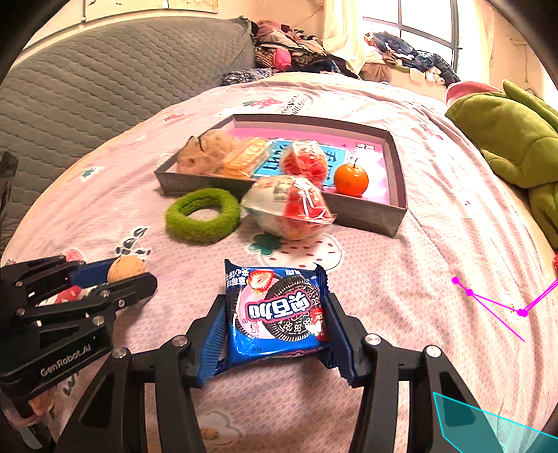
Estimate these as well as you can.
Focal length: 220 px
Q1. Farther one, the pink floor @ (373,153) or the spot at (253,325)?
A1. the pink floor @ (373,153)

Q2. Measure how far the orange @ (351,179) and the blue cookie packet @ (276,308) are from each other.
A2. 0.157 metres

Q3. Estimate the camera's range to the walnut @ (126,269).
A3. 0.128 metres

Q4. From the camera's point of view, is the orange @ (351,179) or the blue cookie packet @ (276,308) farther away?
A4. the orange

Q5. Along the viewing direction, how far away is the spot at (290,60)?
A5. 1.254 metres

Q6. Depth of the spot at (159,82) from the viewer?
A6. 0.639 metres

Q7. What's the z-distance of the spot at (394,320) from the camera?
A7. 0.127 metres

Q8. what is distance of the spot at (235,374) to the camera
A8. 0.107 metres

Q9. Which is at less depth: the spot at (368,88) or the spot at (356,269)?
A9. the spot at (356,269)

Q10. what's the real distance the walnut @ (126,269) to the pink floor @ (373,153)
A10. 0.342 metres

